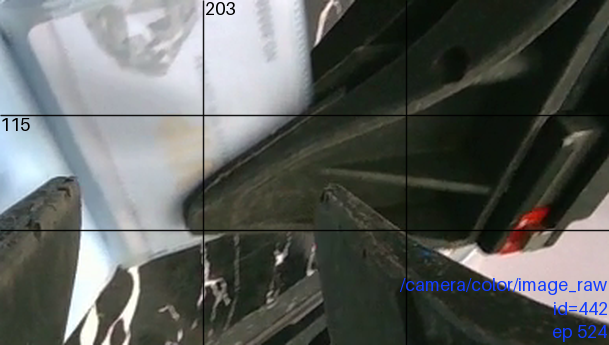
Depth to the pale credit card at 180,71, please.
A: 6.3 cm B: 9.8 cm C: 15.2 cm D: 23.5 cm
C
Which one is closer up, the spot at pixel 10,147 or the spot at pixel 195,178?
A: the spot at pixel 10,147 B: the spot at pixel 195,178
A
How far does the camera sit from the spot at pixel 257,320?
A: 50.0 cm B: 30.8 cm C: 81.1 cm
B
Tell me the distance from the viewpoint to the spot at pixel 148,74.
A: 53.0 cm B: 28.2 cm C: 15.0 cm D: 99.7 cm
C
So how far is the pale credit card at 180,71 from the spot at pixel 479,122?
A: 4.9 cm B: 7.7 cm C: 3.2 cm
B
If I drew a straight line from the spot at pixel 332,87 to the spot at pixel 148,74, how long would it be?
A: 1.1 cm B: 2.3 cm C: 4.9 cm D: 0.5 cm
C
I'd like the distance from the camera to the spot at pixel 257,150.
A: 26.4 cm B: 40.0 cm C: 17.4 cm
C
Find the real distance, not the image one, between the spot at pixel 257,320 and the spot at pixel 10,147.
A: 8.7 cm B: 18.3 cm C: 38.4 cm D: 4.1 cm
B
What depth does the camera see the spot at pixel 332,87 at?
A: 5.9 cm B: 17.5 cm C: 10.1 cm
B
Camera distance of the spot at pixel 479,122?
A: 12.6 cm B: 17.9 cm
B
